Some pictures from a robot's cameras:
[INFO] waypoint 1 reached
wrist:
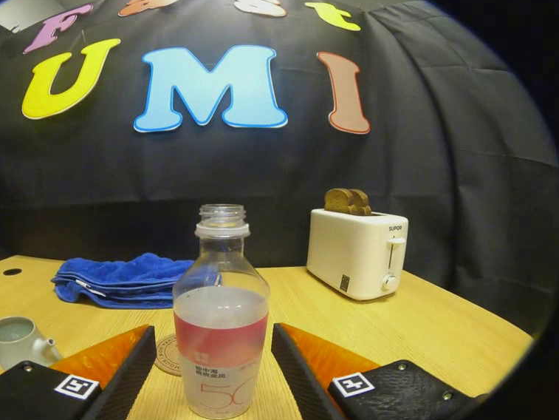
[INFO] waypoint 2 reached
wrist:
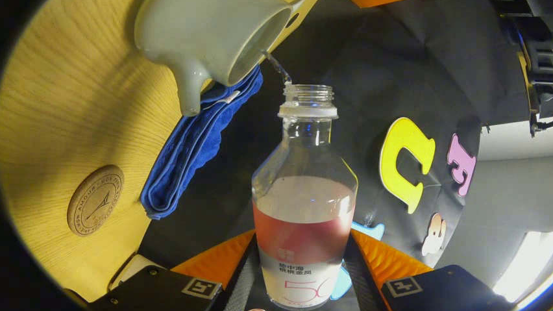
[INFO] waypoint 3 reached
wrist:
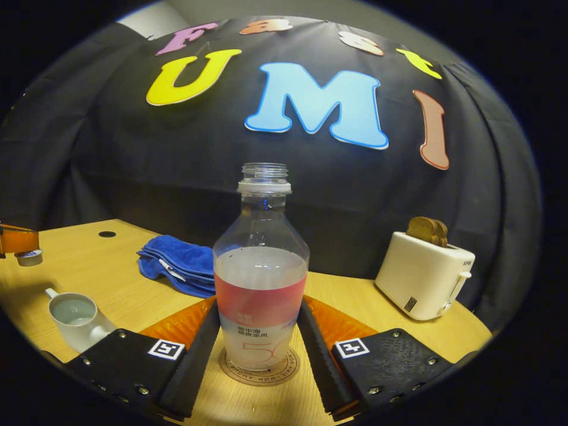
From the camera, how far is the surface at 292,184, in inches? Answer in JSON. {"estimate_in": 17.3}
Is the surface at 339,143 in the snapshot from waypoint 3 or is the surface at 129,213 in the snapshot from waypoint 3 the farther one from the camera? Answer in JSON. {"estimate": "surface at 129,213 in the snapshot from waypoint 3"}
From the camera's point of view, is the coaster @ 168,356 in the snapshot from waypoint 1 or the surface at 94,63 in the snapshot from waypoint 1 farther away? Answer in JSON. {"estimate": "surface at 94,63 in the snapshot from waypoint 1"}
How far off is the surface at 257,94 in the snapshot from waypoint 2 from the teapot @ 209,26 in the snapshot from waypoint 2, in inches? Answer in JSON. {"estimate_in": 20.1}
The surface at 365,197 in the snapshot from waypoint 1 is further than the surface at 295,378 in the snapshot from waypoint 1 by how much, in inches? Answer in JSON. {"estimate_in": 13.9}
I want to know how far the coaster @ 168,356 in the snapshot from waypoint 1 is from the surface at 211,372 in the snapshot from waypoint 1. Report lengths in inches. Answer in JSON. {"estimate_in": 4.7}
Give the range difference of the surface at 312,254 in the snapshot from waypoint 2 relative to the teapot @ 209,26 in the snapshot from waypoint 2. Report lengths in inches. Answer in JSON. {"estimate_in": 1.3}
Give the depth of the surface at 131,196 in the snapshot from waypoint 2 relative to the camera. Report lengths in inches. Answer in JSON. {"estimate_in": 9.1}
